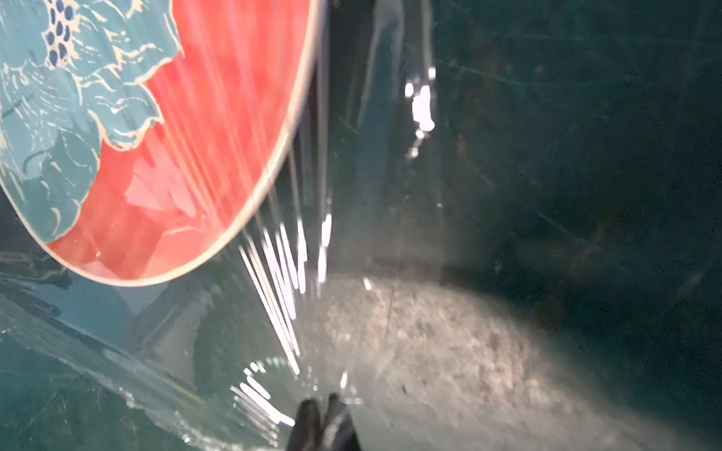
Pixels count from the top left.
Which is further into the scene, the surface at <207, 429> or the surface at <163, 151>?
Answer:
the surface at <207, 429>
i need the depth for the surface at <512, 311>
Answer:
~4.6 inches
If you stretched a string from the surface at <471, 64> straight to the surface at <207, 429>, how long would it be?
Answer:
~6.5 inches
Measure the surface at <172, 51> to the surface at <163, 151>, straight line.
Answer:
~1.3 inches
From where the camera sits, does the surface at <313, 1> lie nearer than the surface at <172, 51>?
Answer:
yes
